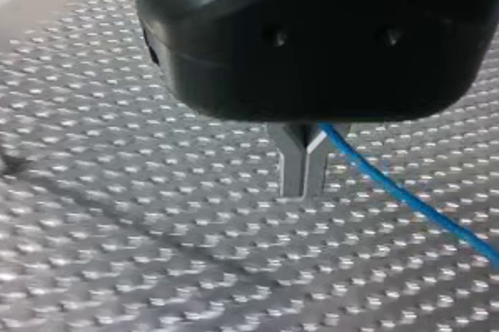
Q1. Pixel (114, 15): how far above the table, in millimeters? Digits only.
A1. 0

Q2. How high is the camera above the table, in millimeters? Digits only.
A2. 251

